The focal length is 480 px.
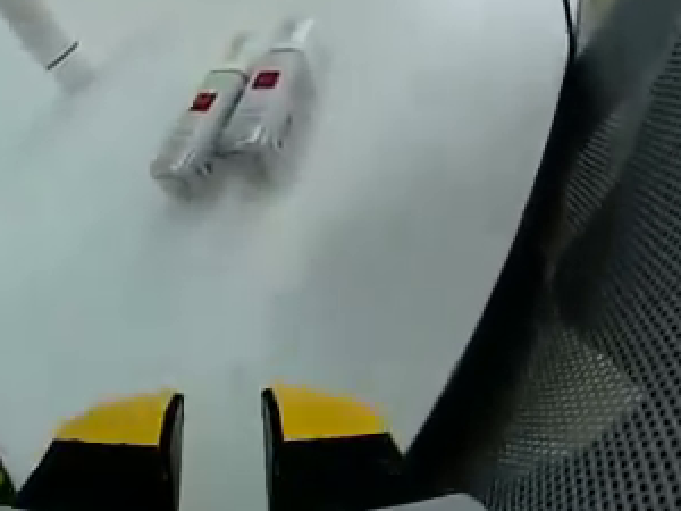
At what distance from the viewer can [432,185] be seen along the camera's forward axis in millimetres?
232

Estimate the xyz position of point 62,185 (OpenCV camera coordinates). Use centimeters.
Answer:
(-19.5, -4.6, 29.5)

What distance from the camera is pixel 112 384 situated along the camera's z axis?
0.21 meters

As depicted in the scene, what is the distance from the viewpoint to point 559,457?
153mm

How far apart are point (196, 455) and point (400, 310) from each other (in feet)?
0.34

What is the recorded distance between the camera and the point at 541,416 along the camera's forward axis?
16.7cm

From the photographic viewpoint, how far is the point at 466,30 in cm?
28.6

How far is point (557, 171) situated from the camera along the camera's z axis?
0.727 ft

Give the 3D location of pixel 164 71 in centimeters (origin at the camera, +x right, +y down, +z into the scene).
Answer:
(-13.6, -14.5, 33.9)

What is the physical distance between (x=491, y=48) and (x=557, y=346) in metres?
0.19

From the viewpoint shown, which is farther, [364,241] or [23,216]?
[23,216]

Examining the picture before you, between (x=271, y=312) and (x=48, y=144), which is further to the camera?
(x=48, y=144)

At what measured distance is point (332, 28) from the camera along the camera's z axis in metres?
0.32

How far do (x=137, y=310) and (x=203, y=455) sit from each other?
8.6cm

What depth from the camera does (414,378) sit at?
0.19 meters

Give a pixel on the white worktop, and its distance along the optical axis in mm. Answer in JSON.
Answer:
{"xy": [375, 257], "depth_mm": 219}

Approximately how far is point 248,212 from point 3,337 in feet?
0.55
